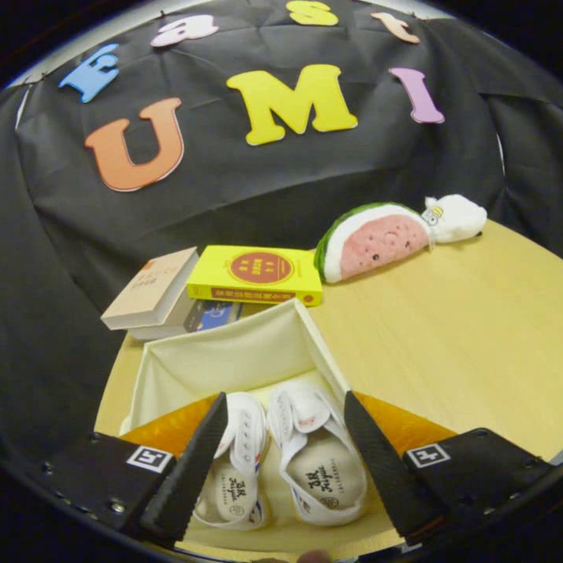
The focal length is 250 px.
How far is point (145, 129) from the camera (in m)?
0.50
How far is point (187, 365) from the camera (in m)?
0.28
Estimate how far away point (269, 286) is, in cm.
47.1
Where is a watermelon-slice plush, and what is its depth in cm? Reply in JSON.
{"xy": [378, 233], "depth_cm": 49.4}
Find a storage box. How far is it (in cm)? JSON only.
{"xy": [242, 356], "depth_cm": 29.2}
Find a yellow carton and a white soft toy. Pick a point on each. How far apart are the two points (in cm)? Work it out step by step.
Yellow carton: at (253, 274), depth ~ 49.4 cm
White soft toy: at (455, 217), depth ~ 51.7 cm
Offset across the image ~ 52.1 cm
Depth offset = 51.7 - 49.4 = 2.3 cm
Total distance = sqrt(offset across the image**2 + depth offset**2) = sqrt(52.1**2 + 2.3**2) = 52.2 cm
